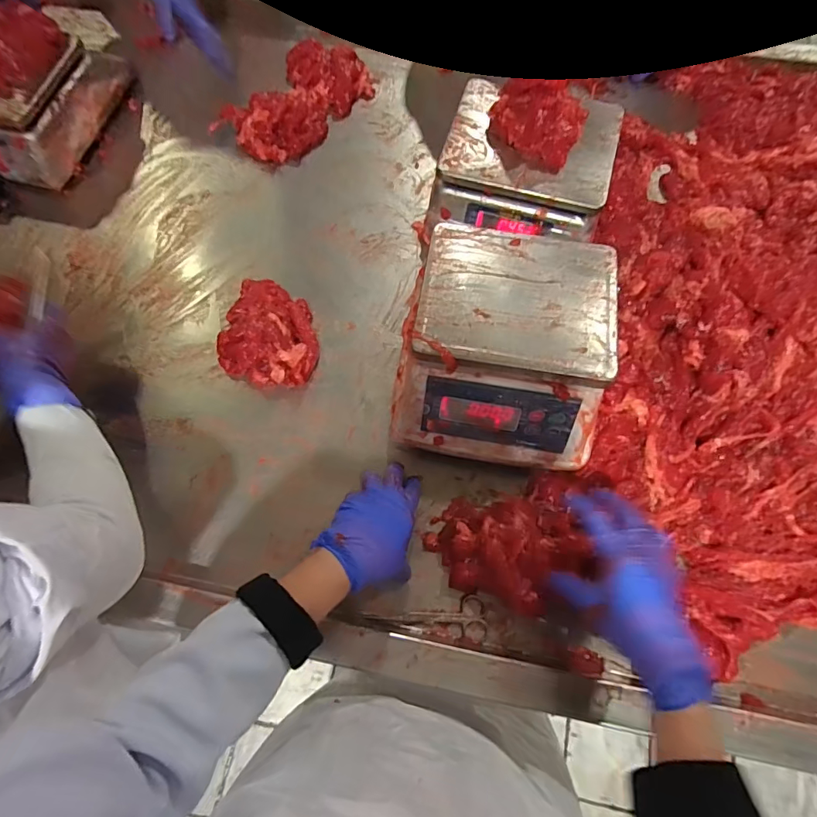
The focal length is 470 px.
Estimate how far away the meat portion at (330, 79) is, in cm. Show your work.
Opposite edges: (297, 43), (370, 100)
Physical span ≈ 16.1 cm
Apparent span = √((370 − 297)² + (100 − 43)²) = 93 px
Distance from the camera = focal length × physical span / apparent span = 470 × 16.1 / 93 = 81.4 cm
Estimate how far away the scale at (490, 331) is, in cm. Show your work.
Opposite edges: (528, 235), (495, 463)
Physical span ≈ 26.2 cm
Apparent span = √((528 − 495)² + (463 − 235)²) = 230 px
Distance from the camera = focal length × physical span / apparent span = 470 × 26.2 / 230 = 53.5 cm
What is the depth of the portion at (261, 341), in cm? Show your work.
Opposite edges: (267, 279), (267, 388)
Physical span ≈ 14.7 cm
Apparent span = 388 − 279 = 109 px
Distance from the camera = focal length × physical span / apparent span = 470 × 14.7 / 109 = 63.4 cm
